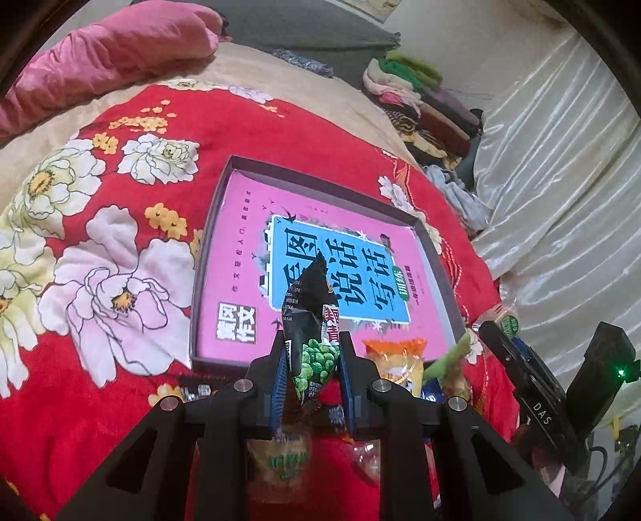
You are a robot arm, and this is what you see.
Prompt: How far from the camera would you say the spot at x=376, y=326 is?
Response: The depth is 24.7 cm.

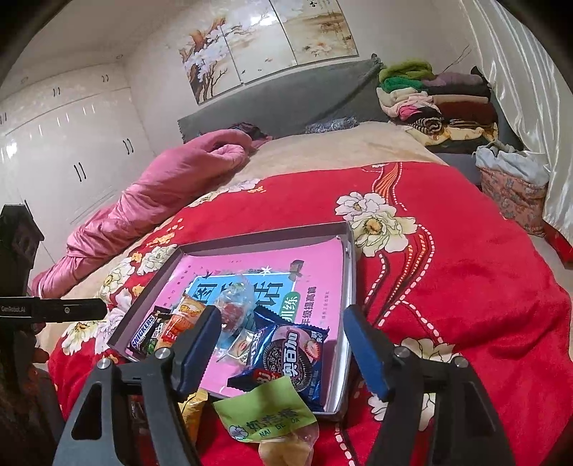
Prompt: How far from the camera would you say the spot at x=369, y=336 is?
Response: The depth is 8.5 cm.

